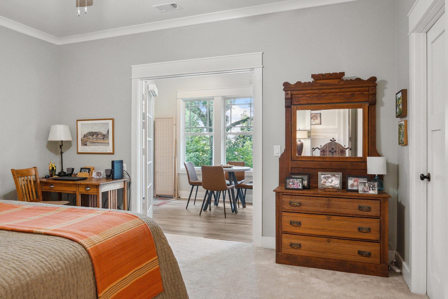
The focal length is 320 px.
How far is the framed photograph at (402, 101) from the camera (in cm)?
276.5
